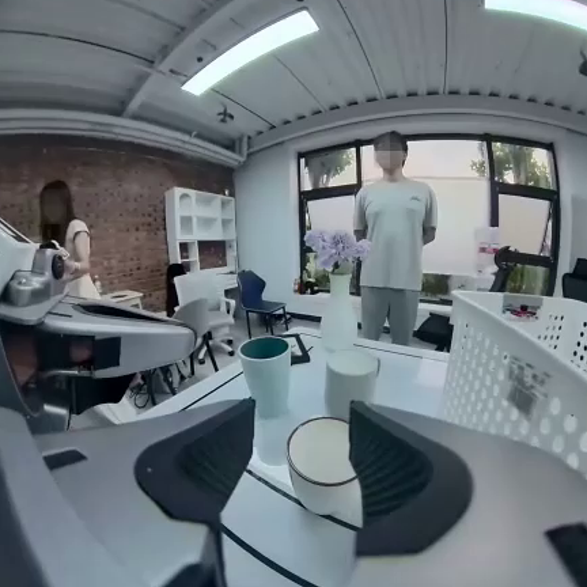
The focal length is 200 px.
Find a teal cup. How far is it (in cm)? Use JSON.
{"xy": [264, 374], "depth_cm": 28.1}
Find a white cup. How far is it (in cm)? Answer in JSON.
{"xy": [325, 469], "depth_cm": 14.0}
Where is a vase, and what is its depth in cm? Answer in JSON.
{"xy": [339, 322], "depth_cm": 52.0}
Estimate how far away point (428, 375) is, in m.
0.402
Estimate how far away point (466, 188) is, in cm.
188.6
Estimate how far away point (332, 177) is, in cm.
269.4
